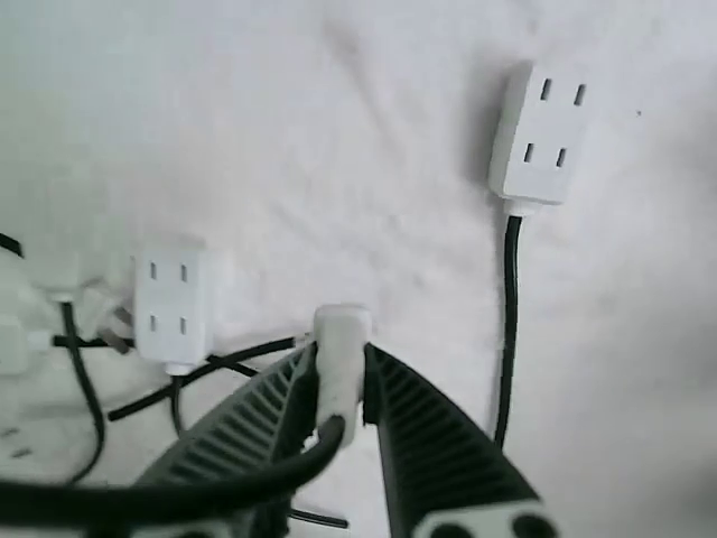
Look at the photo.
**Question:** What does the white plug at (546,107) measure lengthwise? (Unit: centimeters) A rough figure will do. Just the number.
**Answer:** 6

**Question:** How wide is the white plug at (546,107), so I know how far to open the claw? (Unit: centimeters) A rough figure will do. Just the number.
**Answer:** 3

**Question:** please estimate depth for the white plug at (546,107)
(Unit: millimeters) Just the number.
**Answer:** 186

